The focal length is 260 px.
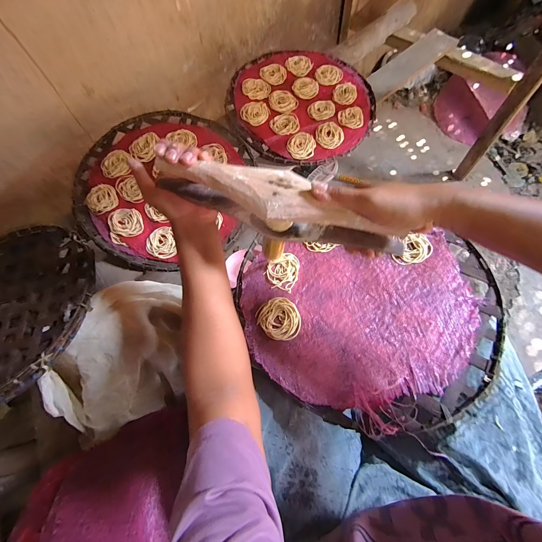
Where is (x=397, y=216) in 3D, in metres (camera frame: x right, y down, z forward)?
(0.124, -0.054, 0.253)

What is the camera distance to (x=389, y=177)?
40.29 inches

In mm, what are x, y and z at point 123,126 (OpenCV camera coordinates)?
(-360, -355, 632)

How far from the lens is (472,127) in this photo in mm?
1093

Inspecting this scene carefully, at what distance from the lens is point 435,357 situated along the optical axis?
1.217 feet

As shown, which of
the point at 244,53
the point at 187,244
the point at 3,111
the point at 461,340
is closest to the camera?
the point at 187,244

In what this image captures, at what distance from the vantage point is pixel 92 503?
0.44 meters

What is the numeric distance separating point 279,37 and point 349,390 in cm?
106.2

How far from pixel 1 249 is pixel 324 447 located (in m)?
0.72

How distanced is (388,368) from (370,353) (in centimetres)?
3.0

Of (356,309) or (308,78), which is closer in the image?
(356,309)

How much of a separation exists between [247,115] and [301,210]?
51.0 centimetres

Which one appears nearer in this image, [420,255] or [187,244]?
[187,244]

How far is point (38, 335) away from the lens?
40.7 centimetres

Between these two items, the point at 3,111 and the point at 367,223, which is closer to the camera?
the point at 367,223

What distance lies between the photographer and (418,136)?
1.09m

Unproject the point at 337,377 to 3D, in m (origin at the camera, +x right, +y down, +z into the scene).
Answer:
(0.095, 0.153, 0.369)

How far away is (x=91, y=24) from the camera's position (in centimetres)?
58.2

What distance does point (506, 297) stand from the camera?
0.78m

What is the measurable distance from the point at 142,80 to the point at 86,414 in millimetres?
841

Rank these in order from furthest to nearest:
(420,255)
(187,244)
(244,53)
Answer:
(244,53)
(420,255)
(187,244)

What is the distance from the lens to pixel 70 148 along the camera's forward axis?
715 mm

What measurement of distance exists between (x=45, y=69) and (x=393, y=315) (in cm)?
90.2
